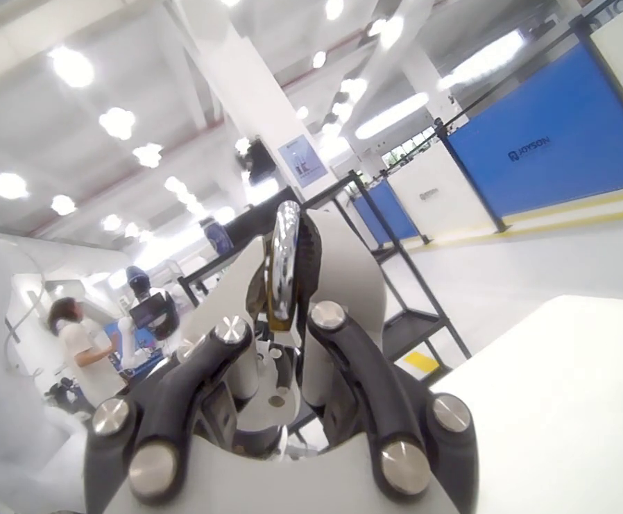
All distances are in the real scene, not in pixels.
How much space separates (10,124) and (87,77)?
3.551 ft

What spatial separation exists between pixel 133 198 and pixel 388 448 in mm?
7007

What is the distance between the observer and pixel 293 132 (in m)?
3.525

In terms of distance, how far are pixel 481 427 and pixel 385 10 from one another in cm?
643.8

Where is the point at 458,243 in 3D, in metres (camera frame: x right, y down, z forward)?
(1.620, -0.154, 3.788)

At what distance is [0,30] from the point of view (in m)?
2.739

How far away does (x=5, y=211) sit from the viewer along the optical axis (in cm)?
466.5

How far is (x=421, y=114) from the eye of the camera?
6054 millimetres

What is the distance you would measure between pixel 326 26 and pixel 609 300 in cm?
560.9

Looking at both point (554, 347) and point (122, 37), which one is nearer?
point (554, 347)

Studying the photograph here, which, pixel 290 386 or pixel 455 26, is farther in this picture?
pixel 455 26

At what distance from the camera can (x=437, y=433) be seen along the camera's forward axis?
0.071m

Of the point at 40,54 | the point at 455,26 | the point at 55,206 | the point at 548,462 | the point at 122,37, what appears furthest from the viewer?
the point at 455,26

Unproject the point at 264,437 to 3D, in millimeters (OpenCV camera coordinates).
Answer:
(-35, 132, 244)

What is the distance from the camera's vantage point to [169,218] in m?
6.307

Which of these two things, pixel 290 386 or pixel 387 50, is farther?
pixel 387 50

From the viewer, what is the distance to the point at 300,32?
469.0 cm

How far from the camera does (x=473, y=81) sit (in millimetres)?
5415

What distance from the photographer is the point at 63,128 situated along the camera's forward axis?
157.87 inches

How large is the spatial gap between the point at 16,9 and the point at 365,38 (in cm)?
492.6

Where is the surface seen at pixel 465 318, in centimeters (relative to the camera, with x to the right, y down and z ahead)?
(102.1, 41.0, 230.3)

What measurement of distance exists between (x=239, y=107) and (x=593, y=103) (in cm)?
296.1

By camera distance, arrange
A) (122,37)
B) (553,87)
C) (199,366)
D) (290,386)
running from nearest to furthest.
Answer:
1. (199,366)
2. (290,386)
3. (553,87)
4. (122,37)
